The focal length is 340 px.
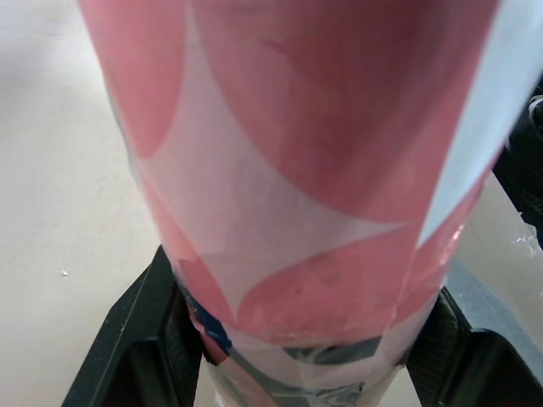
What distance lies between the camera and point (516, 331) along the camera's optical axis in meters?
0.06

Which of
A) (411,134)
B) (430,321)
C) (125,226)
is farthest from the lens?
(125,226)

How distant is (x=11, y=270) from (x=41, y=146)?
2.08 inches

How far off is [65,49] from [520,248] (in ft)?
0.76

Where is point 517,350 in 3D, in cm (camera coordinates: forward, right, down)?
(5.6, 4.1, 2.5)

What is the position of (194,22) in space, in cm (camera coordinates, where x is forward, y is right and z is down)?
(3.9, -0.9, -2.2)

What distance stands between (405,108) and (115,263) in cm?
10.4

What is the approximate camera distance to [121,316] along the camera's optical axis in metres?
0.06

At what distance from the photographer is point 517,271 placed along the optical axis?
0.13 metres

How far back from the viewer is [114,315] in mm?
63

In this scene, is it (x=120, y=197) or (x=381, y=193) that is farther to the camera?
(x=120, y=197)

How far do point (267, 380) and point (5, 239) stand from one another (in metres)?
0.10

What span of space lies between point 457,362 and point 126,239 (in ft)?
0.34

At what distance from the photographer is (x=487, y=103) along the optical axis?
49 mm

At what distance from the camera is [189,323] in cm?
6.7

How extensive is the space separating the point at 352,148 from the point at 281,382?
0.146ft

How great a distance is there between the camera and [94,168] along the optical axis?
0.13m

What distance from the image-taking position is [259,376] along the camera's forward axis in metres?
0.06

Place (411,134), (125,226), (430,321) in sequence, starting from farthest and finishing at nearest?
(125,226) > (430,321) > (411,134)

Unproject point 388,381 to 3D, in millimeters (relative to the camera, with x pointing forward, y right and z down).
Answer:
(71, 25, 38)

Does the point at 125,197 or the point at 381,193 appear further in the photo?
the point at 125,197

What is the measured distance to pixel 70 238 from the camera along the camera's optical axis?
115 millimetres

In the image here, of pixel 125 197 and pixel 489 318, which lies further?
pixel 125 197
